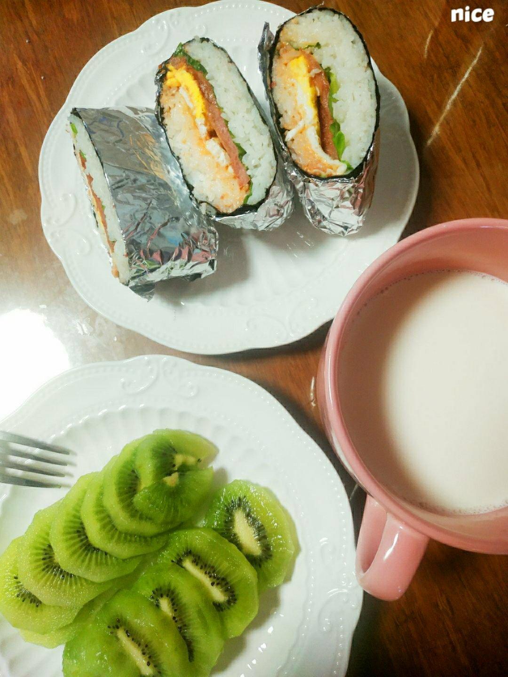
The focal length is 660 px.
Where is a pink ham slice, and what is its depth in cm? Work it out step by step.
Position in the image: (215, 120)
Edge pixels: (181, 56), (248, 184)
Size in pixels = √((248 - 181)² + (184 - 56)²) = 144 px
Physical size ≈ 6.8 cm
Distance from the camera = focal length · physical size / size in pixels = 660 · 6.8 / 144 = 31.2 cm
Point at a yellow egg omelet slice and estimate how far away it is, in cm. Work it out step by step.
Position in the image: (305, 90)
Edge pixels: (297, 57), (318, 132)
Size in pixels = √((318 - 297)² + (132 - 57)²) = 78 px
Physical size ≈ 3.6 cm
Distance from the camera = focal length · physical size / size in pixels = 660 · 3.6 / 78 = 30.5 cm
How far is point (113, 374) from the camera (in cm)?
30.0
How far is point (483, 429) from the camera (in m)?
0.250
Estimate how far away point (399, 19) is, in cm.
33.8
